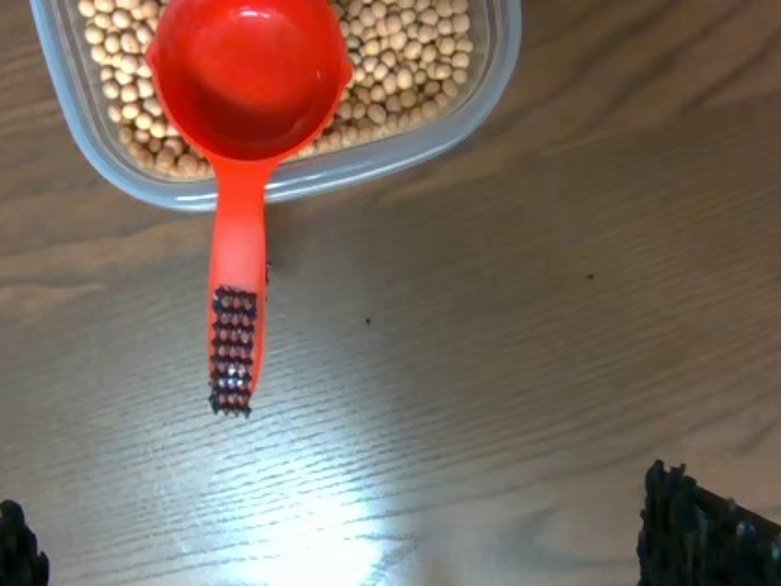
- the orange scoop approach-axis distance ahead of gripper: 0.162 m
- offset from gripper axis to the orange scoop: 0.026 m to the left, then 0.068 m up
